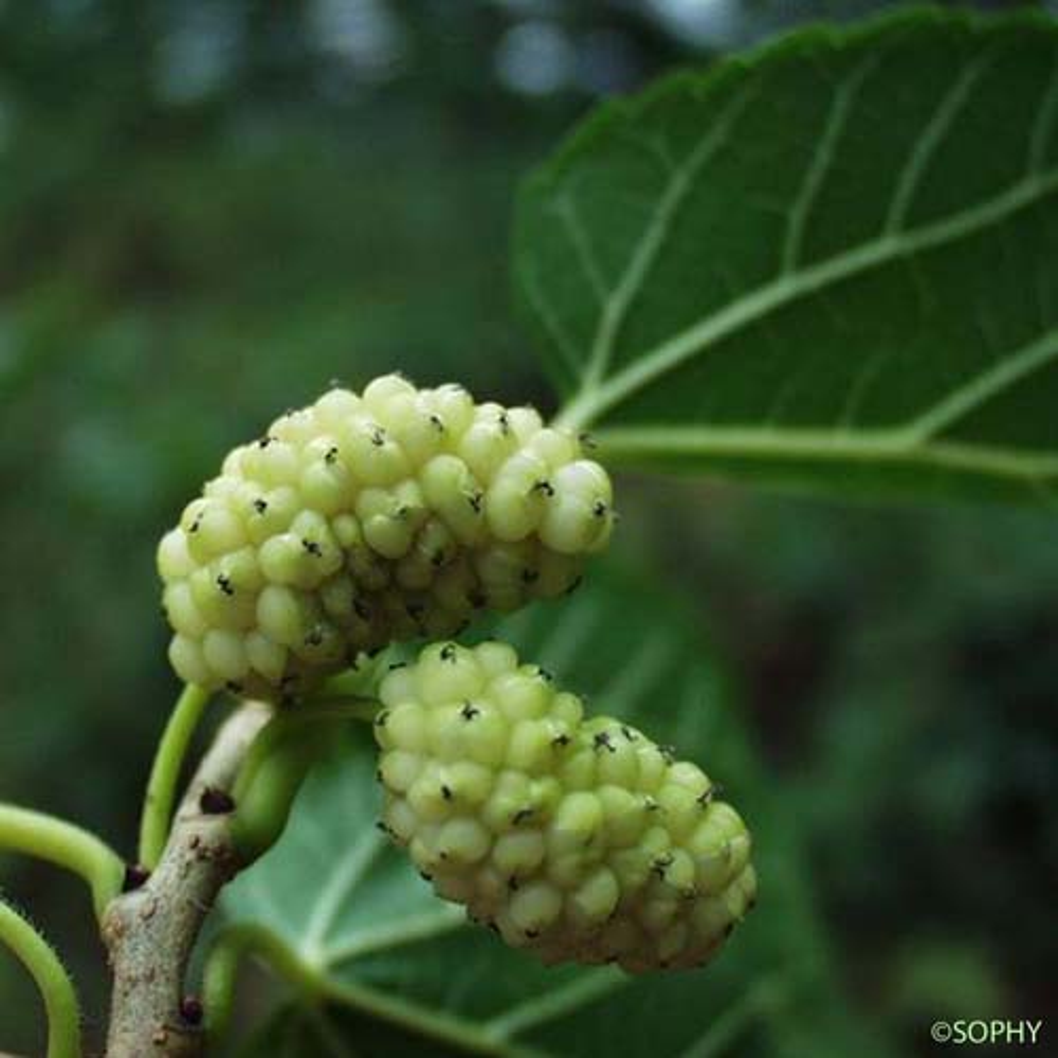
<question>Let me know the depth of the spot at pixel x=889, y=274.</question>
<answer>The depth is 0.163 meters.</answer>
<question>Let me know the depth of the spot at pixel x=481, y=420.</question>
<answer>The depth is 0.120 meters.</answer>
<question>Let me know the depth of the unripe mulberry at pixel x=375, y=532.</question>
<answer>The depth is 0.117 meters.</answer>
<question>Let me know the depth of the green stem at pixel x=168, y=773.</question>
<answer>The depth is 0.124 meters.</answer>
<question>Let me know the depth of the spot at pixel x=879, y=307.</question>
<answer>The depth is 0.164 meters.</answer>
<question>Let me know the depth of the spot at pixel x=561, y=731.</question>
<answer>The depth is 0.112 meters.</answer>
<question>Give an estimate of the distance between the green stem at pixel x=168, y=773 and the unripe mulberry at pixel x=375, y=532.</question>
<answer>approx 0.017 meters</answer>
